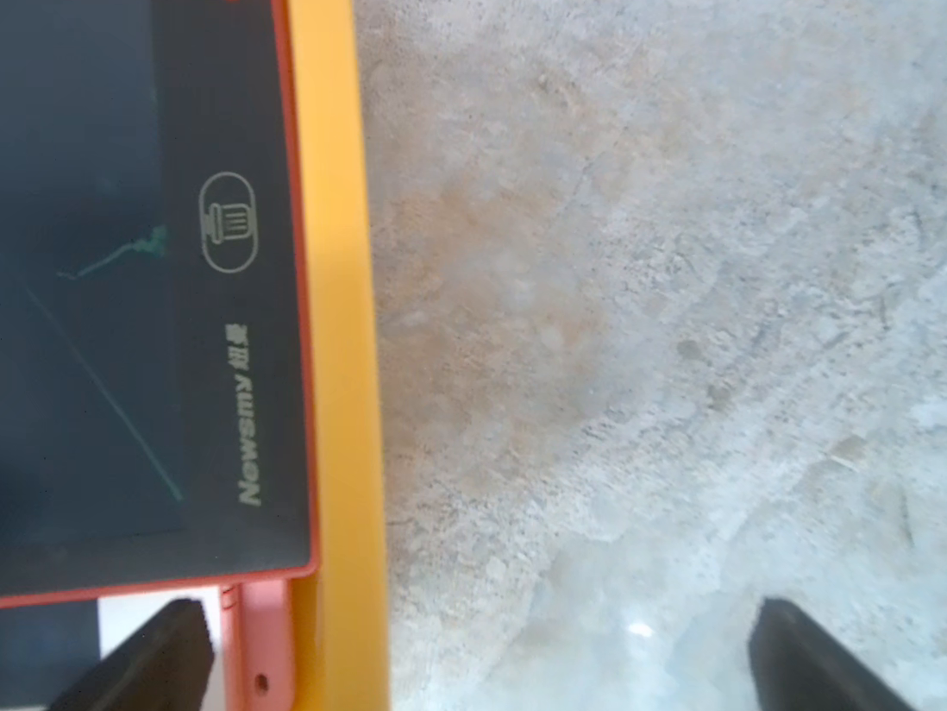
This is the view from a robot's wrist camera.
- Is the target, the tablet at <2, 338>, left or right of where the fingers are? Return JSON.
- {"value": "left"}
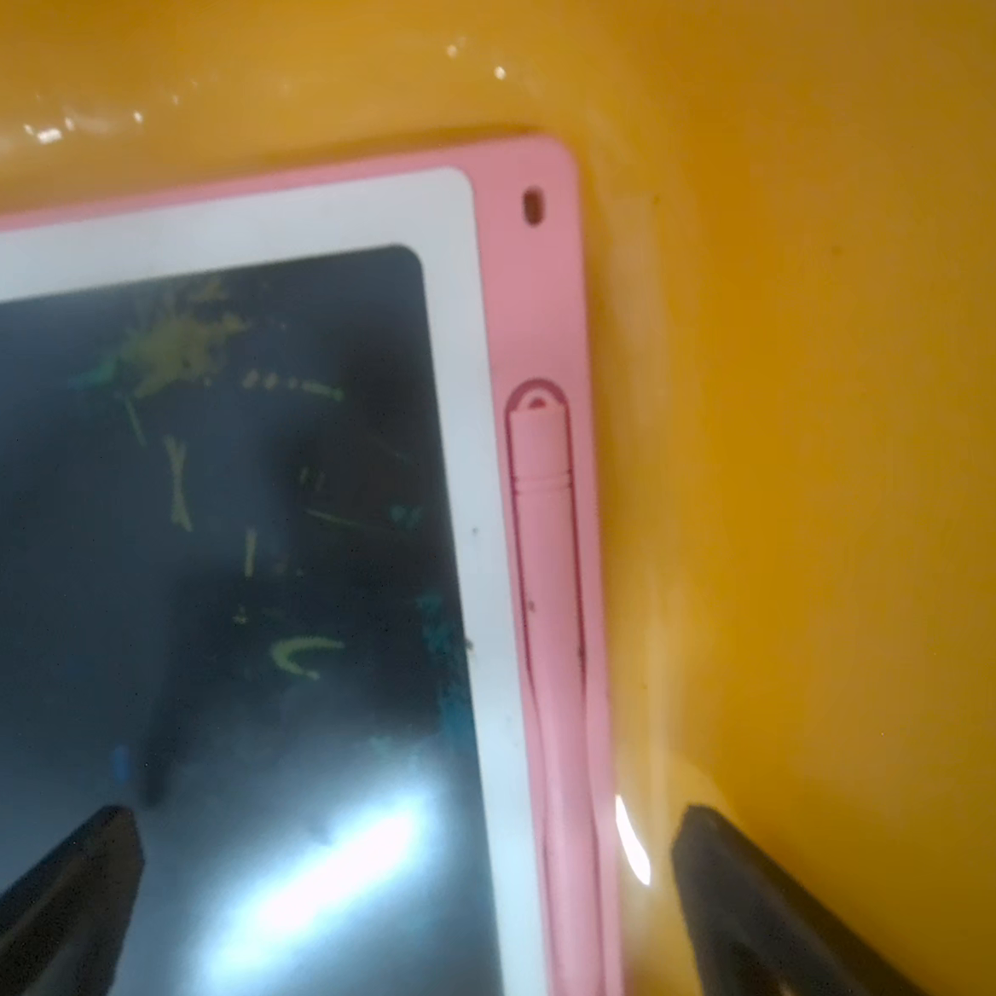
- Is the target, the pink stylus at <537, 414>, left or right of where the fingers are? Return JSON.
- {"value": "right"}
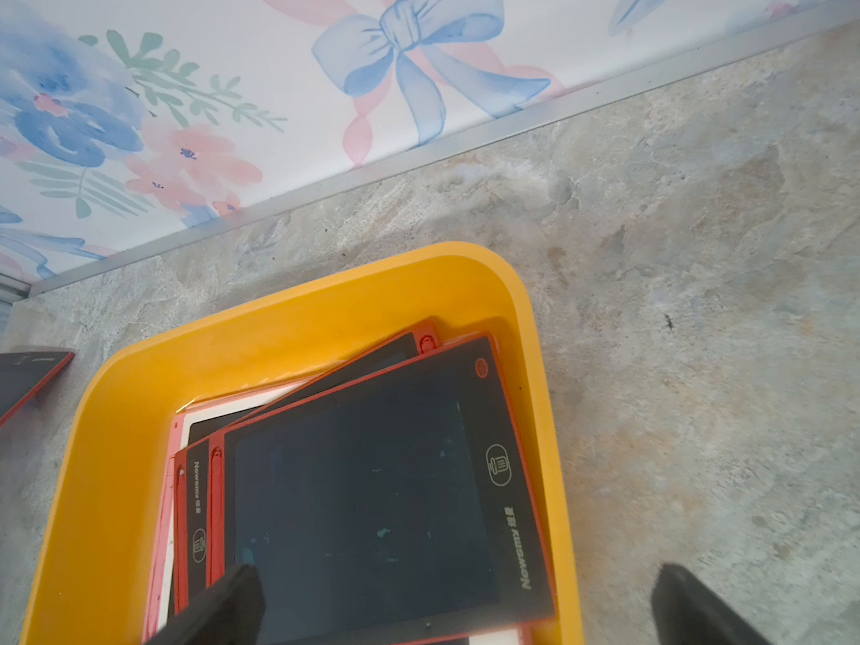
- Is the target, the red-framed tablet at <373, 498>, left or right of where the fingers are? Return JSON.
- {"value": "left"}
